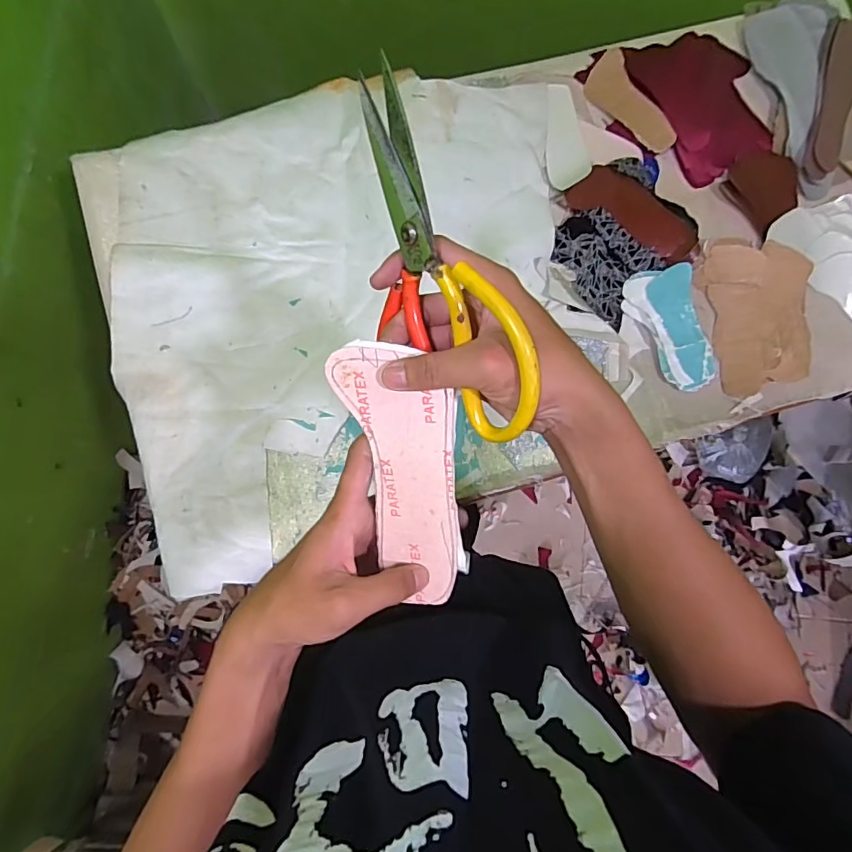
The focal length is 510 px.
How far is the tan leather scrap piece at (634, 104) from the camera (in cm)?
74.9
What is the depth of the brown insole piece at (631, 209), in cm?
73.0
